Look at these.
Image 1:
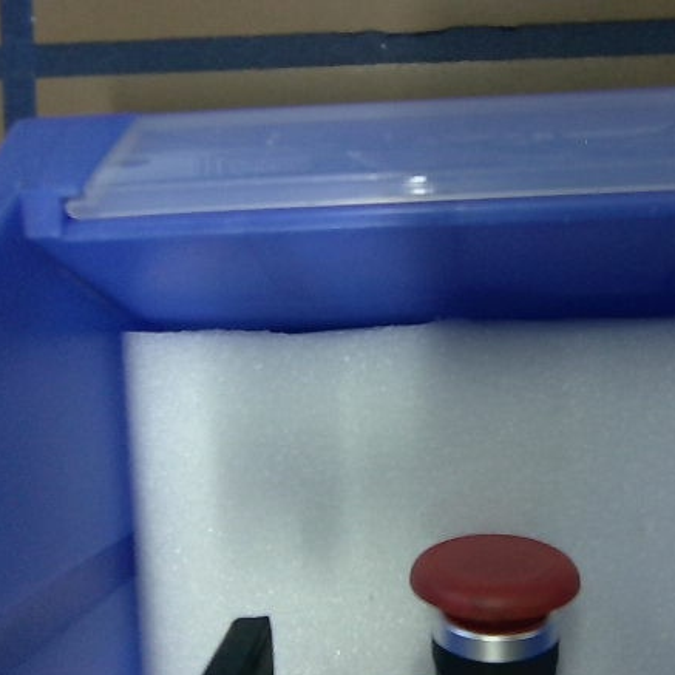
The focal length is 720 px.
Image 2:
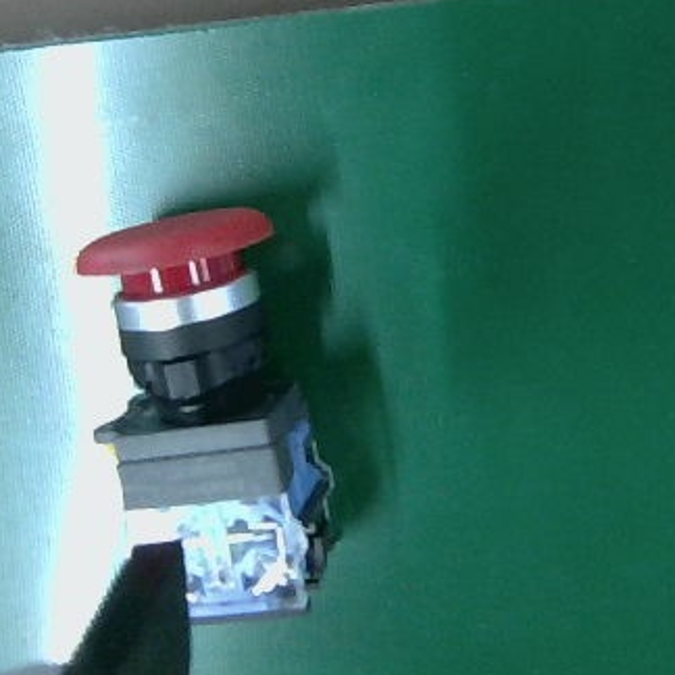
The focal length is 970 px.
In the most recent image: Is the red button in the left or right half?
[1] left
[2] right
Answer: [1]
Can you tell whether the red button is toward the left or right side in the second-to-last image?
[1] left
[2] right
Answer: [2]
